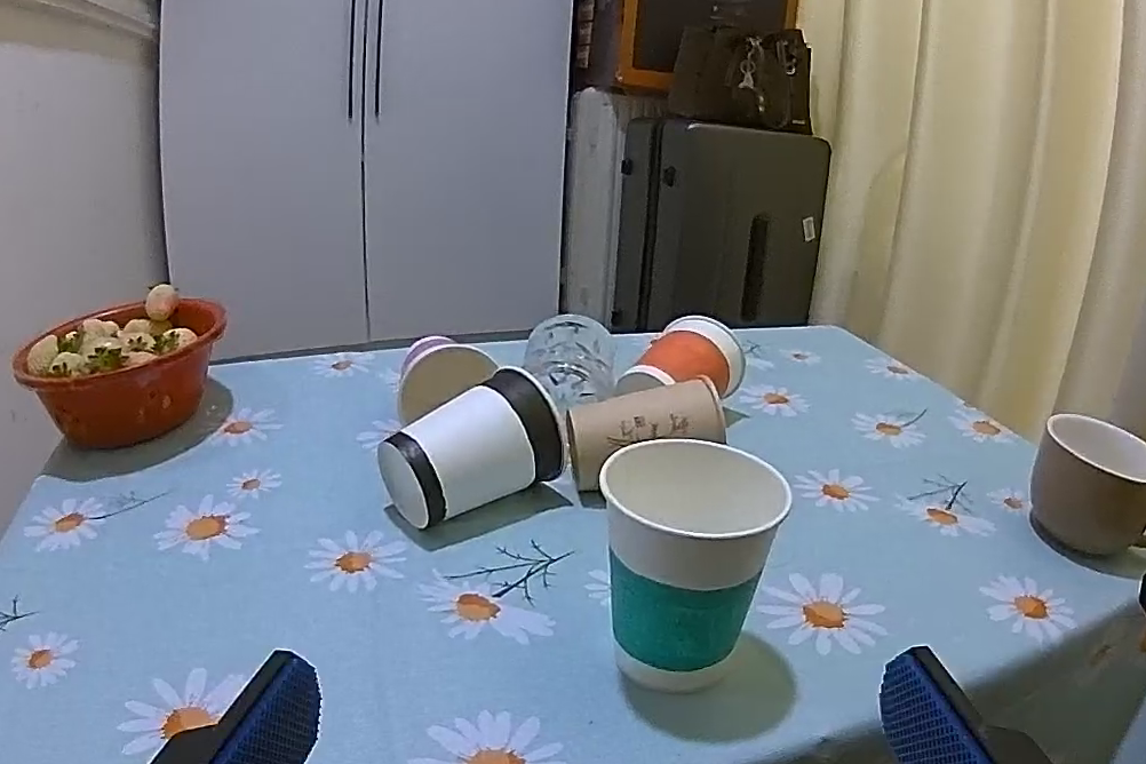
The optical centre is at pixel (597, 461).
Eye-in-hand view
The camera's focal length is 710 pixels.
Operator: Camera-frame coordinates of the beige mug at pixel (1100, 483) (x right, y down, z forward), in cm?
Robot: (30.9, 1.4, 36.2)
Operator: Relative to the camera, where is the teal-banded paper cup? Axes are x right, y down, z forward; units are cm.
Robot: (3.8, 2.0, 30.4)
